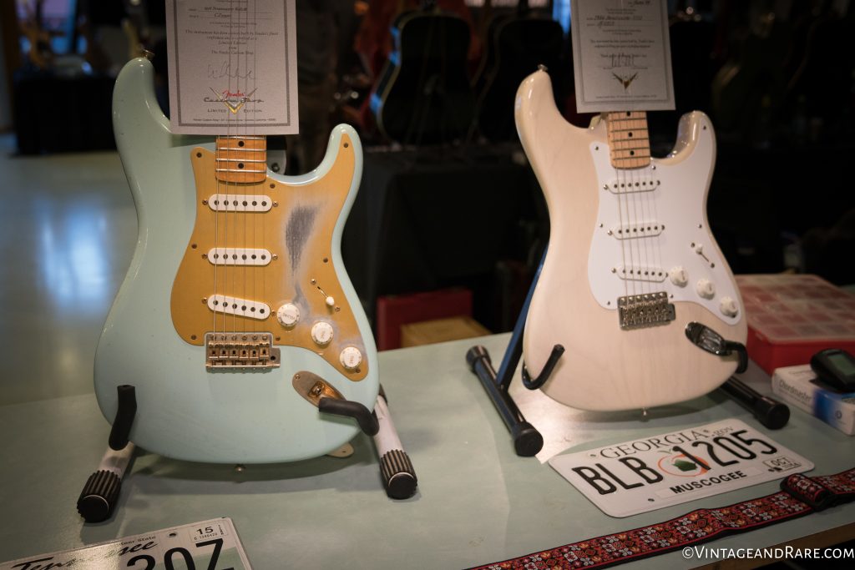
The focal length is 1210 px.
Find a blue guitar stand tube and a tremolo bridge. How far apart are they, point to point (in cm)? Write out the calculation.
Blue guitar stand tube: pixel (505, 376), depth: about 162.9 cm
Tremolo bridge: pixel (240, 350), depth: about 141.0 cm
Gap across the image: about 32.6 cm
Depth gap = 162.9 - 141.0 = 21.9 cm
Distance = sqrt(gap across the image^2 + depth gap^2) = sqrt(32.6^2 + 21.9^2) = 39.3 cm
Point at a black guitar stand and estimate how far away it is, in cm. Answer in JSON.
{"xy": [123, 451], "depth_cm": 146.9}
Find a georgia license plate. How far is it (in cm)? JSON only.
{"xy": [677, 467], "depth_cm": 148.3}
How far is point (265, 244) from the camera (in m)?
1.414
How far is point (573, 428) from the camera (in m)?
1.586
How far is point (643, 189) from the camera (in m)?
1.546
